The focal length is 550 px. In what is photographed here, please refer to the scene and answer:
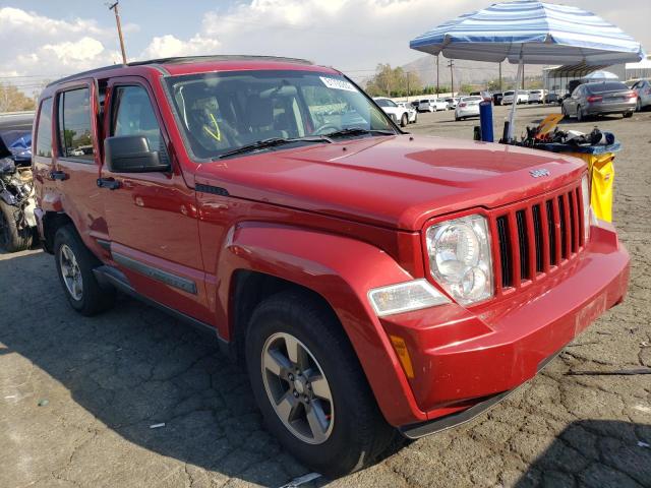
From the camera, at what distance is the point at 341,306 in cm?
206

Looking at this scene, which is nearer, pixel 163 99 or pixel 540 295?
pixel 540 295

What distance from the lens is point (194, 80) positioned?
10.8 feet

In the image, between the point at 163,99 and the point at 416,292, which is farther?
the point at 163,99

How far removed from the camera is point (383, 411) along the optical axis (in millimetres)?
2082

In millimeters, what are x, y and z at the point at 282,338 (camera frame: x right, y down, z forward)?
(-195, 425, 2477)

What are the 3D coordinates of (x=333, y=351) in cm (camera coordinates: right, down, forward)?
(3, 43, 217)

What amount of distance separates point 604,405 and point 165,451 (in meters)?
2.28

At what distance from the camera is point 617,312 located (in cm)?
389

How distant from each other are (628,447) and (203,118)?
2730 mm

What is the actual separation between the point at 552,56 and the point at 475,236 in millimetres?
7065

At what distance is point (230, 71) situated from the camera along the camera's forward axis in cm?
344

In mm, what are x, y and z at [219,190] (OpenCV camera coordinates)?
(-529, -266, 2729)

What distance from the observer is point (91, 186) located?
398 centimetres

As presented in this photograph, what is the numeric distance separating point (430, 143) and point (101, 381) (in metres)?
2.61

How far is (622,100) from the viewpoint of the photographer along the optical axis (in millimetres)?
19344

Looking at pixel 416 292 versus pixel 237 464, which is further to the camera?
pixel 237 464

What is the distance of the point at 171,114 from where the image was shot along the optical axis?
310 centimetres

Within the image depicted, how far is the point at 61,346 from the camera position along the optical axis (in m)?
4.24

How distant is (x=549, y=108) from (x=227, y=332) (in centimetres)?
3725

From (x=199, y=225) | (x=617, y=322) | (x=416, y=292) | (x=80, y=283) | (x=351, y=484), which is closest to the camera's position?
(x=416, y=292)

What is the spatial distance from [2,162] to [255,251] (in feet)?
21.7

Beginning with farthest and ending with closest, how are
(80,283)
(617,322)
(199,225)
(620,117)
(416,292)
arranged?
(620,117), (80,283), (617,322), (199,225), (416,292)
